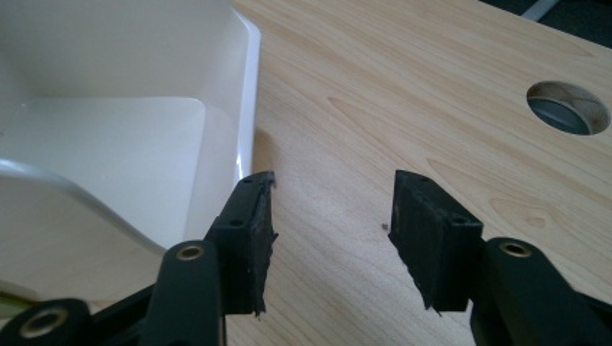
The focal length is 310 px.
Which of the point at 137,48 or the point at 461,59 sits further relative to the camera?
the point at 461,59

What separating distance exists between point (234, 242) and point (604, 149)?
0.23 metres

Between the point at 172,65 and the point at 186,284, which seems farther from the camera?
the point at 172,65

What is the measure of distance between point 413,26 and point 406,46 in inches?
1.11

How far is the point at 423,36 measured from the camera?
0.25 m

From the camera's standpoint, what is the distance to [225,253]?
0.07 meters

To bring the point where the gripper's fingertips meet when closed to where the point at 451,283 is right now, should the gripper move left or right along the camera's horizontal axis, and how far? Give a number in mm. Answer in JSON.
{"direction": "right", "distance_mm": 25}

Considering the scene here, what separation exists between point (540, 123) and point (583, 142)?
0.03 m

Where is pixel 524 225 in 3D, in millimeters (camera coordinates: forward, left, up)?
(163, -115, -27)

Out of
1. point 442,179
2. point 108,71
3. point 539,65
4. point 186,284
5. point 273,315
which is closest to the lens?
point 186,284

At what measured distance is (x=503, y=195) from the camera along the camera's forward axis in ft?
0.57

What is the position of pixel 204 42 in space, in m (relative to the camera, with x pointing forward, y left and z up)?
(0.182, 0.059, 0.077)

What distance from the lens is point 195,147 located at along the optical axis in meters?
0.19

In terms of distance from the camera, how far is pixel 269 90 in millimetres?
217

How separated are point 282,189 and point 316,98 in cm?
7.4

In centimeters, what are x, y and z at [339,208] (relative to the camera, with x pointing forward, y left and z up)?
(16.8, -1.9, -1.9)

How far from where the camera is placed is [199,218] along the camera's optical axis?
16.2 centimetres

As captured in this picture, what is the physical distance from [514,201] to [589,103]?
0.11 meters

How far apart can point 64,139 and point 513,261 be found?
23.5cm

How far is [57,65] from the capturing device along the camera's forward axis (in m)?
0.20

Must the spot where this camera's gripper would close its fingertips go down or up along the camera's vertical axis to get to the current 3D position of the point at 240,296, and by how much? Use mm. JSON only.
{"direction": "down", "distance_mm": 20}

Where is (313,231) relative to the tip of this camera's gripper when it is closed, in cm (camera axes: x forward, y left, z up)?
(4.9, 0.4, -2.1)

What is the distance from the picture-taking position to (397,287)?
0.15m

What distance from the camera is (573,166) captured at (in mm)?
183

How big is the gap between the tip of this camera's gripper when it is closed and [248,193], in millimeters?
37

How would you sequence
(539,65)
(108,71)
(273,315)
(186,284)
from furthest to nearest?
(539,65), (108,71), (273,315), (186,284)

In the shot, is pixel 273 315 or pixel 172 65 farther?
pixel 172 65
